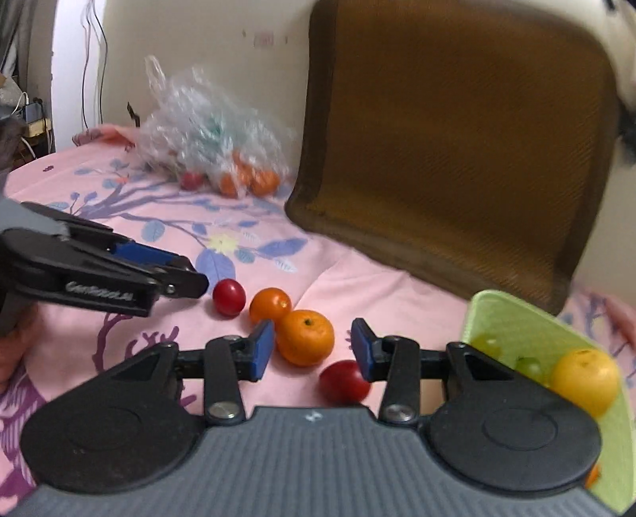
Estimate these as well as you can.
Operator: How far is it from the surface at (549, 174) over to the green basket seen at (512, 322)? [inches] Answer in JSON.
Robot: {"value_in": 6.9}
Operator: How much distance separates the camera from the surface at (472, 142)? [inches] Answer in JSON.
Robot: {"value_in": 10.3}
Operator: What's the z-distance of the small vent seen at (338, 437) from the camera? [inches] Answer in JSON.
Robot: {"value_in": null}
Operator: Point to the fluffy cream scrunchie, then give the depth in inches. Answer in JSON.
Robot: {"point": null, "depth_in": null}
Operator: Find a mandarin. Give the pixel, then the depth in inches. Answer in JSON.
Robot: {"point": [304, 337], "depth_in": 6.4}
